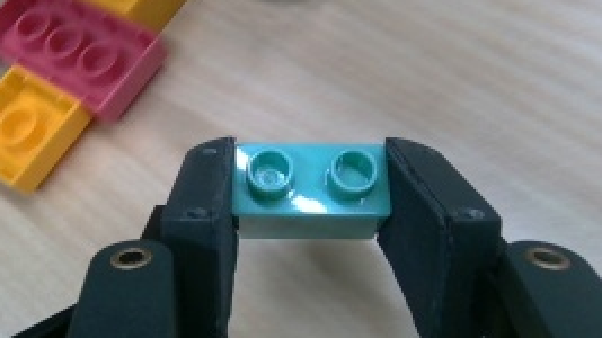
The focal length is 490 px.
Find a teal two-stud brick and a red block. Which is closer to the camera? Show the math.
Teal two-stud brick: at (312, 188), depth ≈ 9.3 cm
Red block: at (95, 52), depth ≈ 16.2 cm
Depths: 9.3 < 16.2
Answer: teal two-stud brick
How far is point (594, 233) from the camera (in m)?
0.125
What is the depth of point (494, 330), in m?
0.069
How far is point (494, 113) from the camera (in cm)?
14.4
